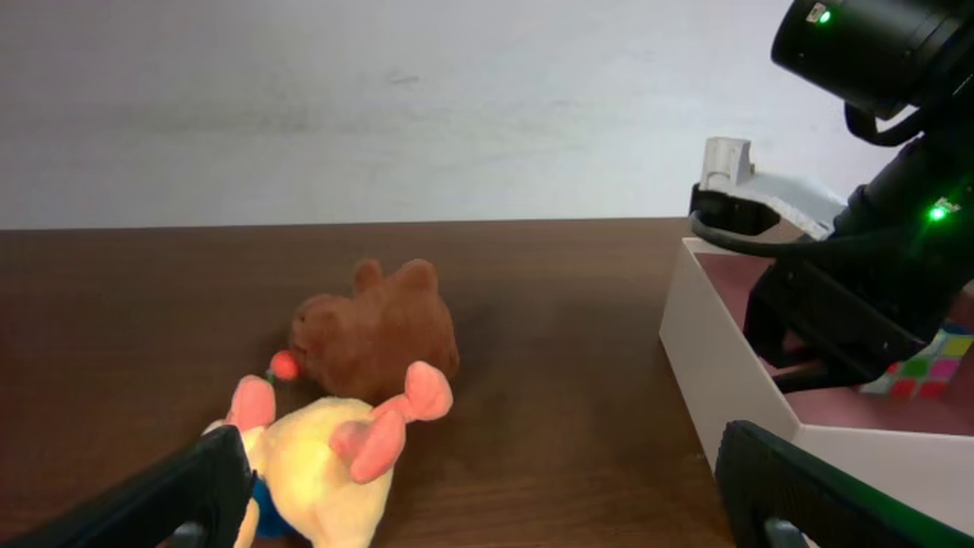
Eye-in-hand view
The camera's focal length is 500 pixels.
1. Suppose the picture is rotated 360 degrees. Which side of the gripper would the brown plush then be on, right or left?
Left
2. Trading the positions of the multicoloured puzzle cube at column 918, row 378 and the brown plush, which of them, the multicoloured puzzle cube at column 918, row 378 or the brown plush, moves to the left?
The multicoloured puzzle cube
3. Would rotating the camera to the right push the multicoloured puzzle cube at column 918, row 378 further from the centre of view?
No
